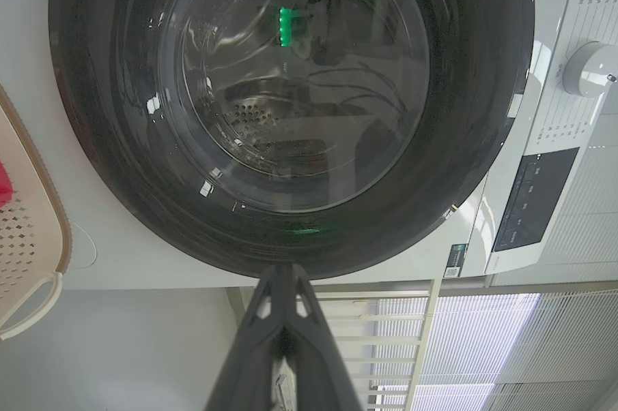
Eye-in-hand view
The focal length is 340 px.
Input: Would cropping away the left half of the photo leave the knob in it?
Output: yes
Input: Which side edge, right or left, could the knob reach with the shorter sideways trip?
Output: right
